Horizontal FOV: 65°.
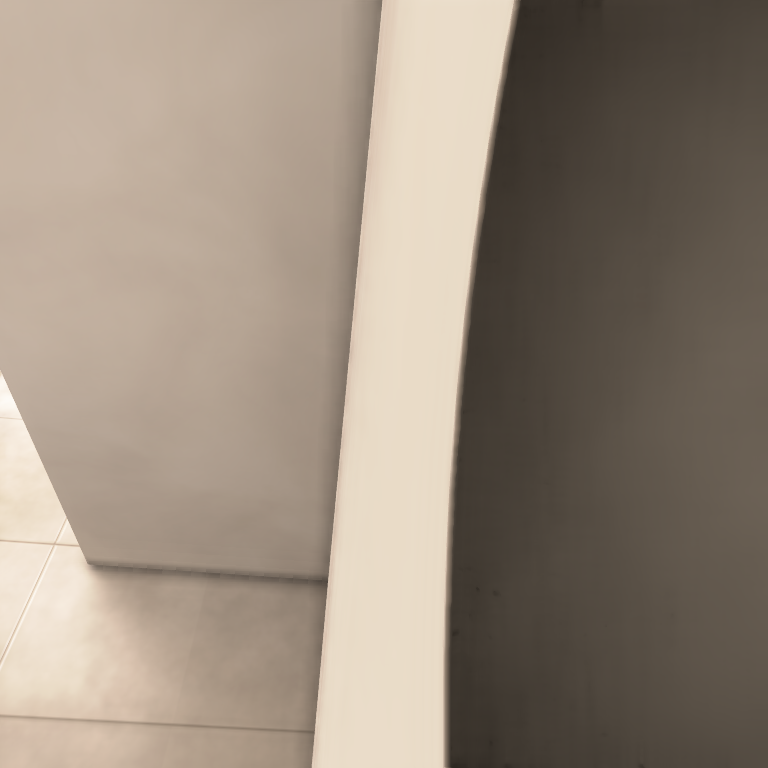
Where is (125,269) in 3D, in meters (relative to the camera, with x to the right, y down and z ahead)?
(-0.385, -0.171, 0.899)

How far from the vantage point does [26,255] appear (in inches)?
34.84

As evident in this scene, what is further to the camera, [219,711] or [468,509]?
[219,711]

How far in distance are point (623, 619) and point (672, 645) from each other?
0.025 meters

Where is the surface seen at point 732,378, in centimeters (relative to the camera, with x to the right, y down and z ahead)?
(7.6, -0.1, 13.1)

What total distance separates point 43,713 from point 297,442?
2.618 feet

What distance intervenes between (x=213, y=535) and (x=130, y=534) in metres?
0.194

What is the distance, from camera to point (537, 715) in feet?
0.747

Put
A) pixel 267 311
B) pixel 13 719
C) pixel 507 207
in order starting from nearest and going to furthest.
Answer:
pixel 507 207 → pixel 267 311 → pixel 13 719

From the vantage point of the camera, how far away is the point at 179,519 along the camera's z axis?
1358mm

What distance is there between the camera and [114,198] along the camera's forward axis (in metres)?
0.820

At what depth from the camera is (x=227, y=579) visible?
1.517 m

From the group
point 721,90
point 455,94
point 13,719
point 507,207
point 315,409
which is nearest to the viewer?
point 455,94

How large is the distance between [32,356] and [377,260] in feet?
3.597

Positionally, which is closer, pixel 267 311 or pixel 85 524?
pixel 267 311

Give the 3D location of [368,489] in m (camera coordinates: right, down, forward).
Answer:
(-0.002, 0.012, 0.067)

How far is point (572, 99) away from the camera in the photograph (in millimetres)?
251

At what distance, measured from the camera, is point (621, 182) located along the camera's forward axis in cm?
19.6

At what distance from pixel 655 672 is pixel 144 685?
143.8 cm

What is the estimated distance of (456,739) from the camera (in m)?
0.352

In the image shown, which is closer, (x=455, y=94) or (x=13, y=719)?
(x=455, y=94)

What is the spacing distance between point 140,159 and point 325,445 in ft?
1.973

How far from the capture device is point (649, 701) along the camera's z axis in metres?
0.152
